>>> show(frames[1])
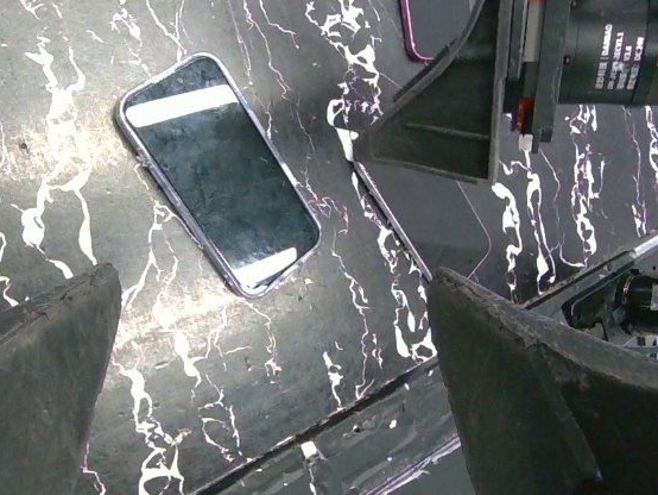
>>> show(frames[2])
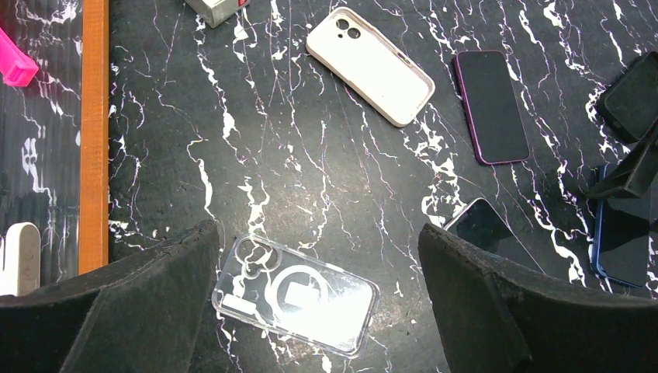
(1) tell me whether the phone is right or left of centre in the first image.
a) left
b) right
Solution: a
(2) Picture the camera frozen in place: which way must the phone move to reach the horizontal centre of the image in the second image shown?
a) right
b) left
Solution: b
